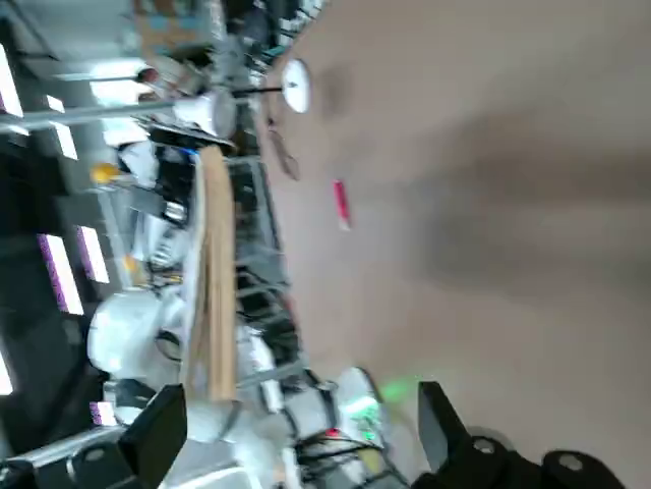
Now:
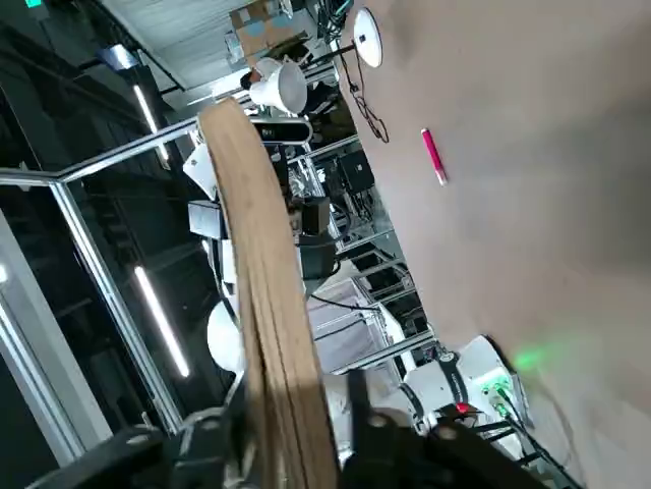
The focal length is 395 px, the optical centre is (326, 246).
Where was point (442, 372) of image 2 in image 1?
[321, 400]
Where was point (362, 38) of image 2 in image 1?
[291, 84]
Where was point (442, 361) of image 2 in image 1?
[322, 389]
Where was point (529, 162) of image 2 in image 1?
[426, 231]
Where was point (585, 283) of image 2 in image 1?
[454, 332]
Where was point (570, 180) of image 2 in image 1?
[455, 253]
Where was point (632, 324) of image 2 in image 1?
[483, 367]
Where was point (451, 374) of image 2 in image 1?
[327, 401]
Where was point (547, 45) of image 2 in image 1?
[455, 151]
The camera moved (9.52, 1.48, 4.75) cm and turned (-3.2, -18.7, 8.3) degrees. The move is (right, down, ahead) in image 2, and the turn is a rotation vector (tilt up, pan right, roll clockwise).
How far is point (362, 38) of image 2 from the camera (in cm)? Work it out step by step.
In image 1: (291, 84)
Lens distortion: small
With the camera's turn undone = (291, 84) rotated by (3.2, 18.7, -8.3) degrees = (396, 52)
Shift in x = 396 − 362 = 34 px
Pixels from centre = 396 − 326 = 70 px
Depth = (focal length × move right − pixels from centre × move ahead) / shift = (395 × 9.52 − 70 × 4.75) / 34 = (3760.4 − 332.5) / 34 = 3427.9 / 34 = 100.8 cm
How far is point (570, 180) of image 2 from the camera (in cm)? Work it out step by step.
In image 1: (455, 253)
Lens distortion: small
With the camera's turn undone = (455, 253) rotated by (3.2, 18.7, -8.3) degrees = (619, 197)
Shift in x = 619 − 570 = 49 px
Pixels from centre = 619 − 326 = 293 px
Depth = (focal length × move right − pixels from centre × move ahead) / shift = (395 × 9.52 − 293 × 4.75) / 49 = (3760.4 − 1391.75) / 49 = 2368.65 / 49 = 48.3 cm
